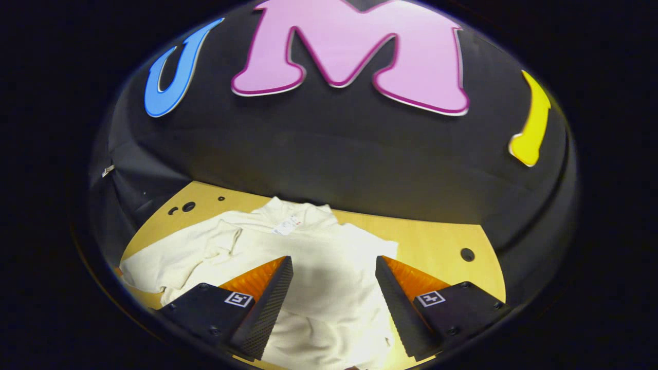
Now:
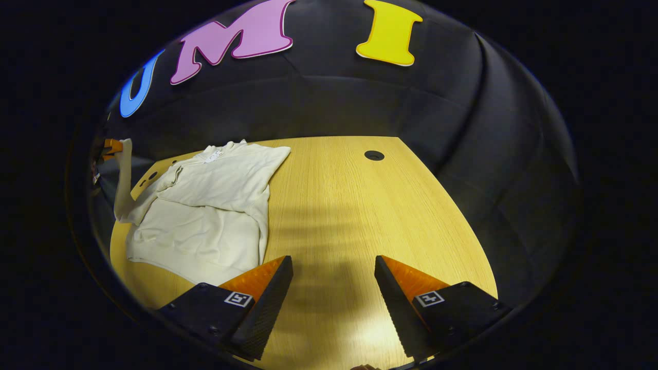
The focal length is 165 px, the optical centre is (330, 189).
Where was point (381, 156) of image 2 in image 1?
[472, 256]
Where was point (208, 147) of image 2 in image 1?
[275, 199]
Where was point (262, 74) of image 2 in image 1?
[408, 140]
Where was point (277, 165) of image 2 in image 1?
hidden
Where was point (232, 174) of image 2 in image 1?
[337, 278]
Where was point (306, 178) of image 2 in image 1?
hidden
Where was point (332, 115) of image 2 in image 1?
[447, 205]
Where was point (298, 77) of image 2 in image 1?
[446, 161]
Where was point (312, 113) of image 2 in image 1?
[431, 201]
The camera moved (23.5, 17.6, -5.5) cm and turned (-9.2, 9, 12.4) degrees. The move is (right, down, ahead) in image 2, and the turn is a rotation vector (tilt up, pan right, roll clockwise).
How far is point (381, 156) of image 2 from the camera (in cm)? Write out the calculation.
Match in image 1: (472, 256)
Lens distortion: too large to triangulate
Depth ≈ 42.4 cm
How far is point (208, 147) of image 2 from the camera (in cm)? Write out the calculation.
Match in image 1: (275, 199)
Lens distortion: too large to triangulate
Depth ≈ 45.4 cm
